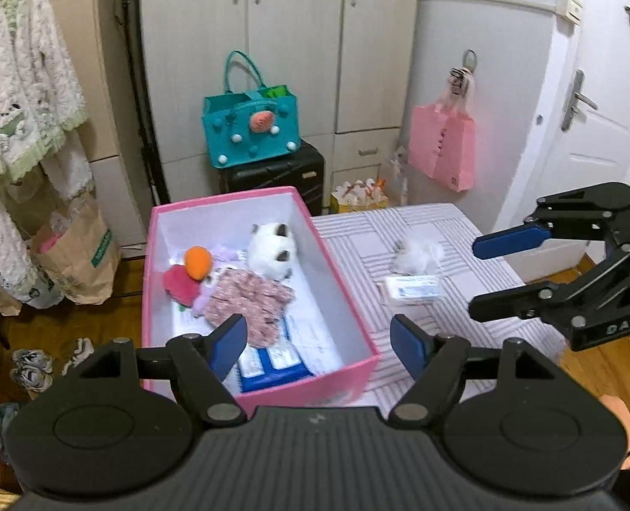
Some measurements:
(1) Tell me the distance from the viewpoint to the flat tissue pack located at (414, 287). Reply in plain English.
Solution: The camera sees the flat tissue pack located at (414, 287) at a depth of 43.7 centimeters.
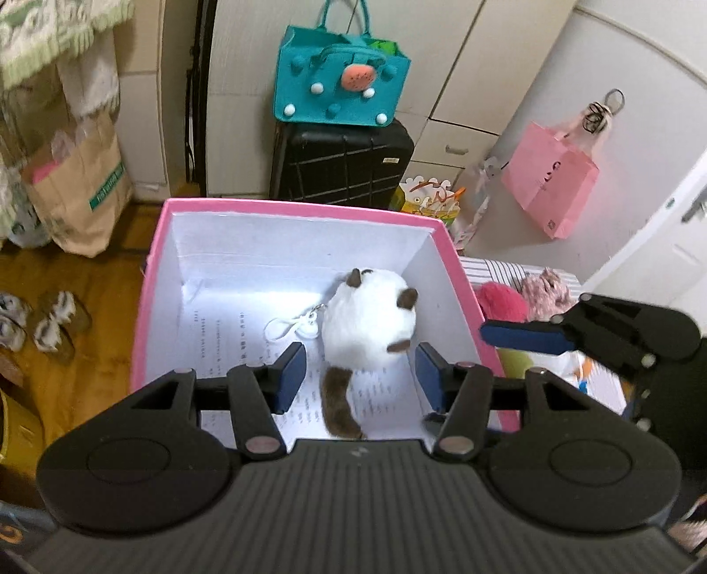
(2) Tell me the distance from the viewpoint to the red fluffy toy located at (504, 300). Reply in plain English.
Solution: The camera sees the red fluffy toy located at (504, 300) at a depth of 33.8 centimeters.
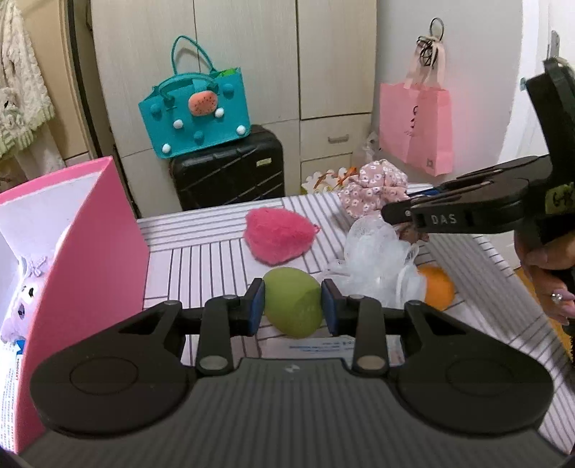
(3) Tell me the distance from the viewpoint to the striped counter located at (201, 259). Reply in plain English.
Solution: The camera sees the striped counter located at (201, 259) at a depth of 24.5 centimeters.
